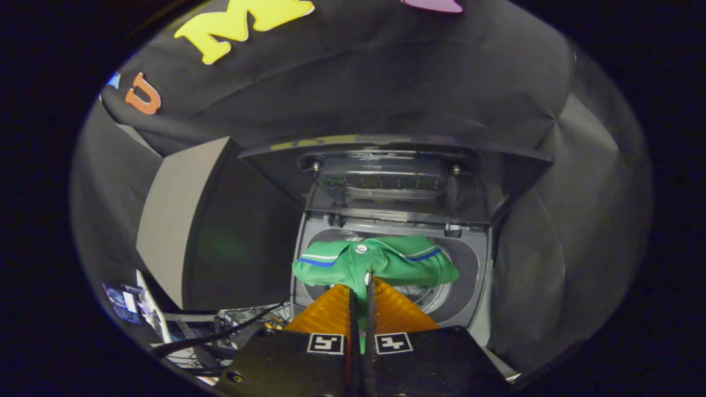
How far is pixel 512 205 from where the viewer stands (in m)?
0.205

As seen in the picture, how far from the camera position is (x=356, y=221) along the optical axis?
0.382 meters

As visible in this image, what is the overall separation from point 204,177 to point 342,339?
0.295m

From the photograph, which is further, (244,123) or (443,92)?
(244,123)

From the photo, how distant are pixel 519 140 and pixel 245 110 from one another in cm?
96.3

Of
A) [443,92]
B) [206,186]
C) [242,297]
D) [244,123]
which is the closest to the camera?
[206,186]

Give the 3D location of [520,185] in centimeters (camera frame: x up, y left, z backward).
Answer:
(1.9, -19.0, -16.3)

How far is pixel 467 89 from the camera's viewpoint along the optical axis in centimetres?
43.6

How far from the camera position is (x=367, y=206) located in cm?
31.0

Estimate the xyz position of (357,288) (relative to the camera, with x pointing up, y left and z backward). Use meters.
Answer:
(-0.072, -0.002, -0.125)

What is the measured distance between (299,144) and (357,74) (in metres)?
0.456

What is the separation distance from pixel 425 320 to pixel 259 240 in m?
0.350

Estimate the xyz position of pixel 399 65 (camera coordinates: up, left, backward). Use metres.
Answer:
(0.432, -0.123, -0.419)

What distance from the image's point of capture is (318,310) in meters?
0.094

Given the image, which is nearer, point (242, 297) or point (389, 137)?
point (389, 137)

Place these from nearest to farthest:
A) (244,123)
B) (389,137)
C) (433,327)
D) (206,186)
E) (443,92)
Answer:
(433,327) → (389,137) → (206,186) → (443,92) → (244,123)

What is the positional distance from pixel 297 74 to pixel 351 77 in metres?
0.161

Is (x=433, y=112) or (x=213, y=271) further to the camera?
(x=433, y=112)

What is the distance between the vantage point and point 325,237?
1.294 feet

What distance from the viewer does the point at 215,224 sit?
0.246 metres

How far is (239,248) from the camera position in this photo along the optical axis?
11.68 inches

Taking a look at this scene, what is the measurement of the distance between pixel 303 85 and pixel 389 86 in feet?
0.874

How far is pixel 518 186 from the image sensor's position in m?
0.167
